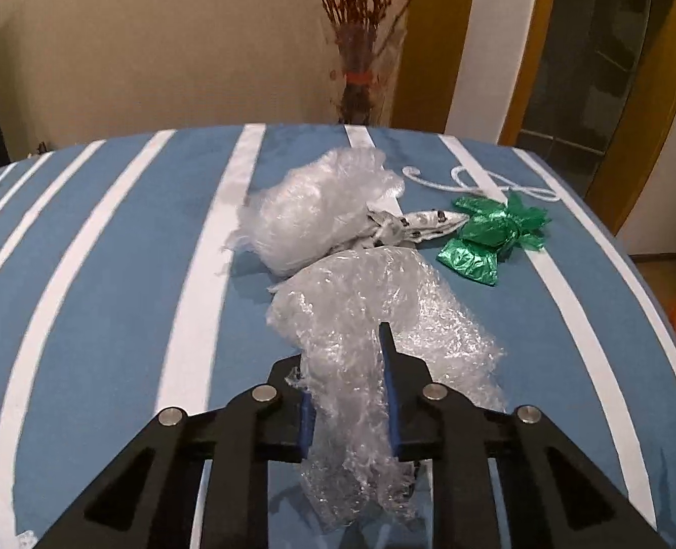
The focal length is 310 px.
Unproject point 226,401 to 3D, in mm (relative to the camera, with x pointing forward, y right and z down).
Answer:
(138, -55, 63)

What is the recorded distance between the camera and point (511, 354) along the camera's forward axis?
16.6cm

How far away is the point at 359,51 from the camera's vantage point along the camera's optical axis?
14.71 inches

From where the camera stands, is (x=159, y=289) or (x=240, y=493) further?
(x=159, y=289)

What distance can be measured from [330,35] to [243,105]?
0.429m

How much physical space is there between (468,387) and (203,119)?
87.1cm

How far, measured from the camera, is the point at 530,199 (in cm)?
30.1

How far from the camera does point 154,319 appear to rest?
164mm

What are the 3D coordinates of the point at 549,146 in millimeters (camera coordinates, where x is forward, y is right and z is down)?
(1131, 996, -592)

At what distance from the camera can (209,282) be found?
0.188 meters

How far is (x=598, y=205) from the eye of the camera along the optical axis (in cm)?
124.3

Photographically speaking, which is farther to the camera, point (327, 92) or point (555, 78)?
point (555, 78)

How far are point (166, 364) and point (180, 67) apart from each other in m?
0.799

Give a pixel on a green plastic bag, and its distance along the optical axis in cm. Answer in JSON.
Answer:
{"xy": [494, 235], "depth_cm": 21.2}

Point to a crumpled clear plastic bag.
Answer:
(322,214)

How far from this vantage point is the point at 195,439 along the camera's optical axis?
0.217 ft

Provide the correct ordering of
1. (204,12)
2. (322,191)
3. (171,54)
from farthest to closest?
1. (171,54)
2. (204,12)
3. (322,191)

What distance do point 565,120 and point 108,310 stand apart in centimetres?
164.1

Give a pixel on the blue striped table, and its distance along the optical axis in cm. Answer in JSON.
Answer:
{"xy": [99, 280], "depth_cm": 17.7}

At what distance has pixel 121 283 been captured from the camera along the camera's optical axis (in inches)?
7.04

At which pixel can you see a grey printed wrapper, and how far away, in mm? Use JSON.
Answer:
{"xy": [413, 225], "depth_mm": 223}
